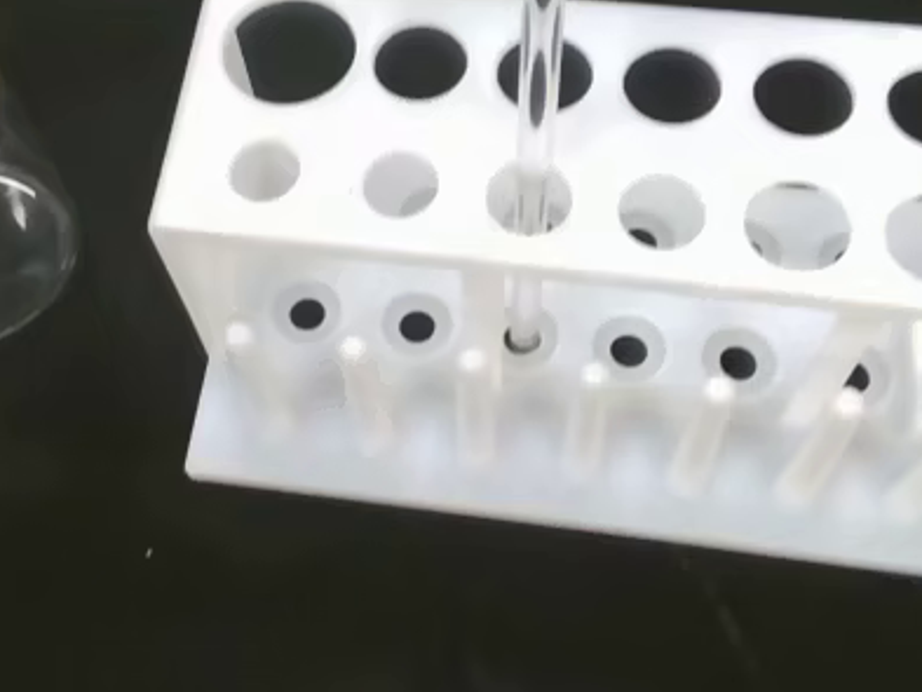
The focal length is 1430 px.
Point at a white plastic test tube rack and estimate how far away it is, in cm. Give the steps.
Location: (733, 343)
Edge pixels: (621, 532), (682, 11)
Apparent size = √((682 − 621)² + (532 − 11)²) = 525 px
Real size ≈ 13.0 cm
Distance from the camera = focal length × real size ÷ apparent size = 1430 × 13.0 ÷ 525 = 35.4 cm
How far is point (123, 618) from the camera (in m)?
0.36
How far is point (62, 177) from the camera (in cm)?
41.5
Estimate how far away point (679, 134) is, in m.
0.31
